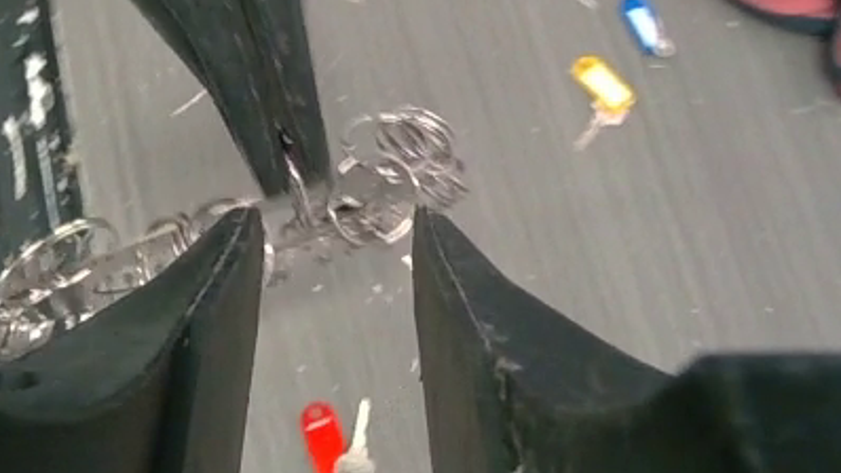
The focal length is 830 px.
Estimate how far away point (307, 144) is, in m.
0.17
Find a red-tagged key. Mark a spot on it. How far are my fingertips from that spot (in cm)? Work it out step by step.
Where the fingertips would meet: at (335, 227), depth ≈ 14.9 cm
Red-tagged key: at (324, 436), depth ≈ 49.1 cm
Forward = object depth - fingertip depth = 49.1 - 14.9 = 34.2 cm
Right of the fingertips ≈ -1.2 cm
Down from the fingertips ≈ 16.5 cm
Total distance = sqrt(forward^2 + right^2 + down^2) = sqrt(34.2^2 + (-1.2)^2 + 16.5^2) = 38.0 cm
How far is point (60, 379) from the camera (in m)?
0.07
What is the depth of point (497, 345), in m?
0.09
